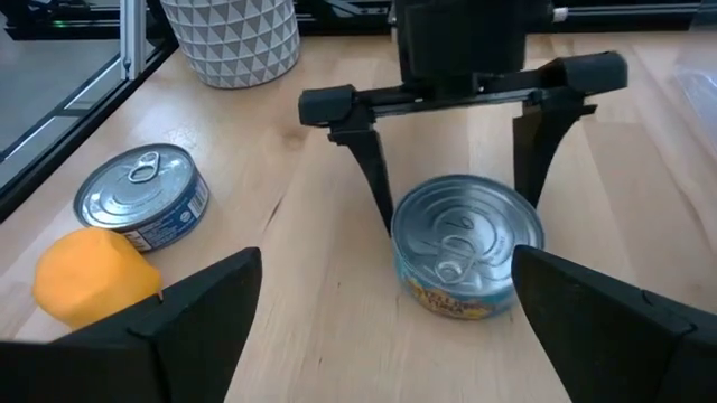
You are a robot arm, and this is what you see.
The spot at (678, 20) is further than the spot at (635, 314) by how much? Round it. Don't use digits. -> Thirty-two centimetres
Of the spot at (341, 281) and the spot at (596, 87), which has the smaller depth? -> The spot at (596, 87)
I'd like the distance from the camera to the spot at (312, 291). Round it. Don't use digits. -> Twenty-three centimetres
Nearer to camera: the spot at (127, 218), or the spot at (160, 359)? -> The spot at (160, 359)
